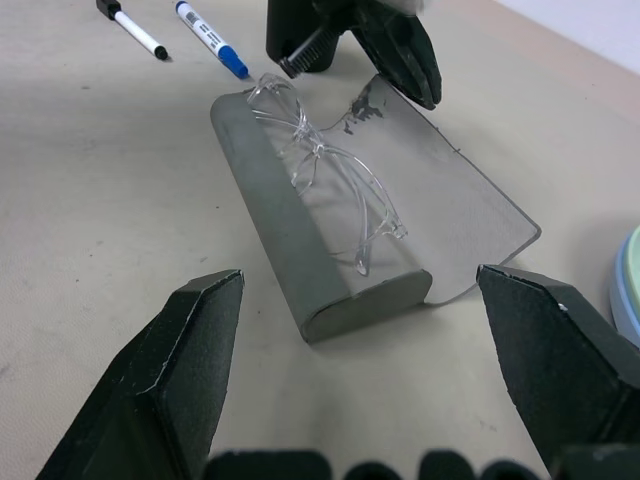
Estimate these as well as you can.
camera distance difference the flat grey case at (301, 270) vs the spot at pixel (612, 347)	0.094 meters.
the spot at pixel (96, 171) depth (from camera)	0.193 meters.
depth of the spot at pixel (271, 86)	0.236 meters.
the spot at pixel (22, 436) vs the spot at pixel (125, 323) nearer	The spot at pixel (22, 436).
